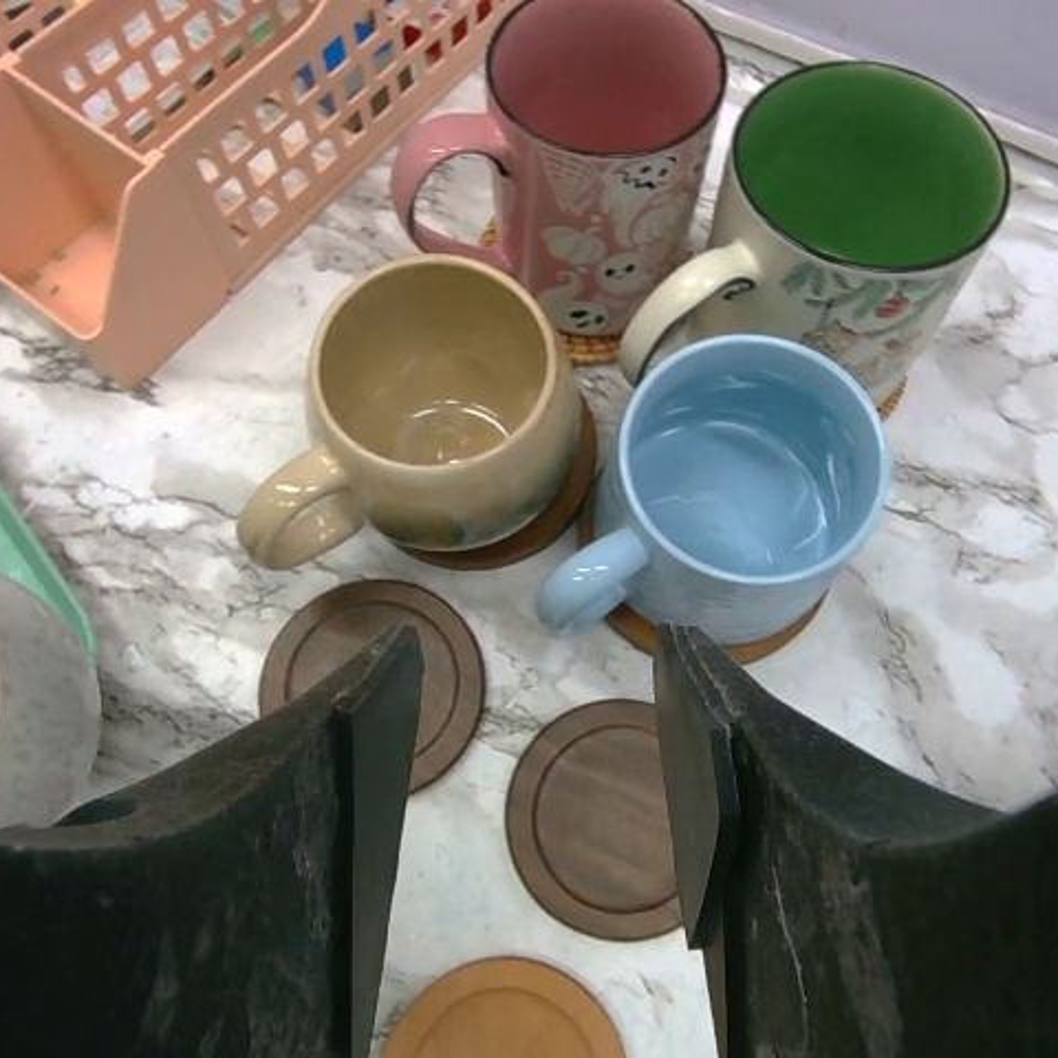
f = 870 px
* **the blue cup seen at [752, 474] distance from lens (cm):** 37
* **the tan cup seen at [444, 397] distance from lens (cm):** 37
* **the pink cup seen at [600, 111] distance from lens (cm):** 34
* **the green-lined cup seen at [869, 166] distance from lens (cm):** 35
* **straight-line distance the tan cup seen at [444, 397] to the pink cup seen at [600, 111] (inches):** 5
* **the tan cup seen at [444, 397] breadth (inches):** 4
